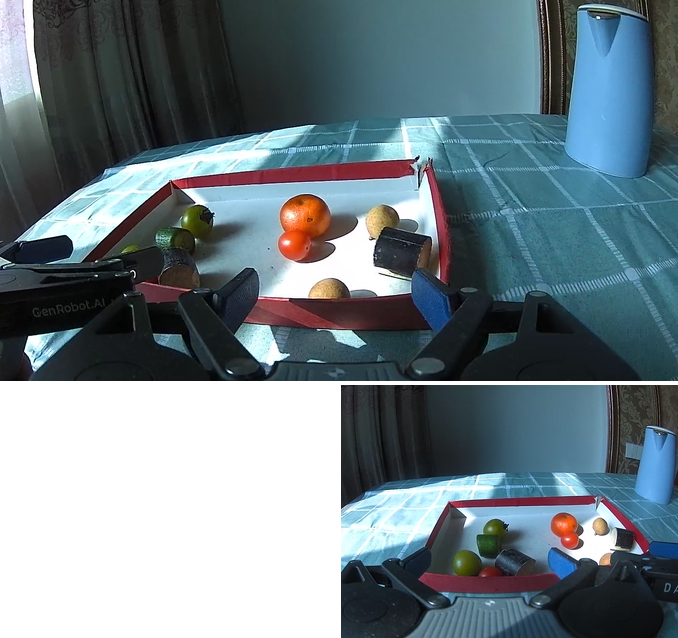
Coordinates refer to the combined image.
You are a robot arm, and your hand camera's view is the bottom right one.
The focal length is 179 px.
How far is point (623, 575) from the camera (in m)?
0.070
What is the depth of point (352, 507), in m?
0.426
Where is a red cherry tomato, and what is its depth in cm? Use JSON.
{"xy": [569, 540], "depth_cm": 23.8}
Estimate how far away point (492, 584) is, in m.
0.171
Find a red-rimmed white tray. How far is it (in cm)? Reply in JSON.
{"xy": [490, 585], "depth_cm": 17.2}
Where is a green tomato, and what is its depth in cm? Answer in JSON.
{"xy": [494, 527], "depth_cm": 25.8}
